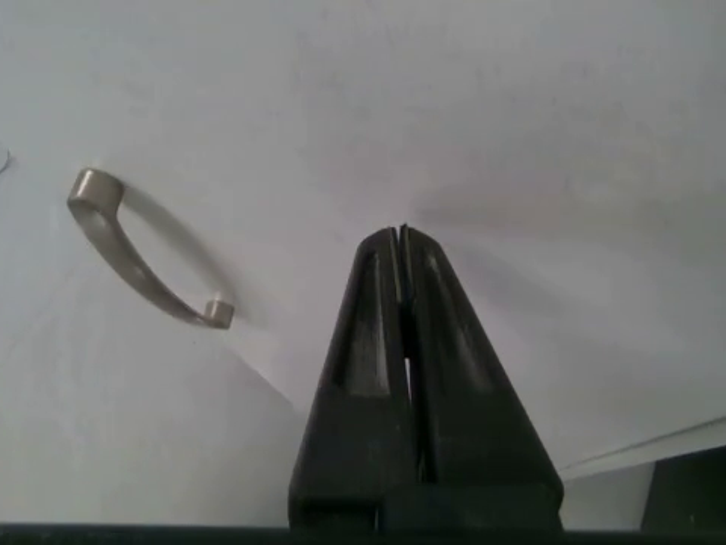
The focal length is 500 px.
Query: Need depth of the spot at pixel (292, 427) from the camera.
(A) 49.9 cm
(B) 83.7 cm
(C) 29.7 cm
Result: (B)
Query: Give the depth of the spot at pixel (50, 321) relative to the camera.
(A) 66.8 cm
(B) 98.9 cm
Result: (B)
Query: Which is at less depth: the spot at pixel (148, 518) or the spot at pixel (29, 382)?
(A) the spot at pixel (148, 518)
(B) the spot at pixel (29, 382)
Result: (A)
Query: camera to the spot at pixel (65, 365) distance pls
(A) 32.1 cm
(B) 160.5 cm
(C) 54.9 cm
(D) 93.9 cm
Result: (D)
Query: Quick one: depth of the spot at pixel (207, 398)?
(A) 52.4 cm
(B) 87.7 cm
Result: (B)
